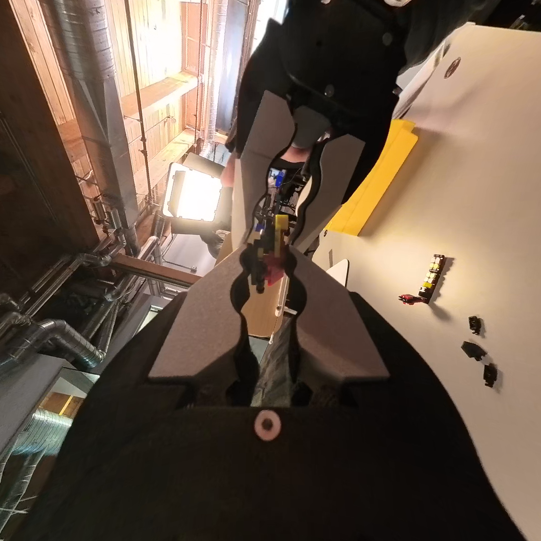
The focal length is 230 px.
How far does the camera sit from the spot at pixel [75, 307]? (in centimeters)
Roughly 328.3 cm from the viewpoint.
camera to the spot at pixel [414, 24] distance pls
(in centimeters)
Approximately 17.8 cm.
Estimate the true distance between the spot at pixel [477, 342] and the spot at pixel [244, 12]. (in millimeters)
Approximately 6777 mm.
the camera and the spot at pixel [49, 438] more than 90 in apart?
yep
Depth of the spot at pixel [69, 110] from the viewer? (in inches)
Maybe 106.2 in.
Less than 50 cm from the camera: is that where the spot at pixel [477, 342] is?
yep
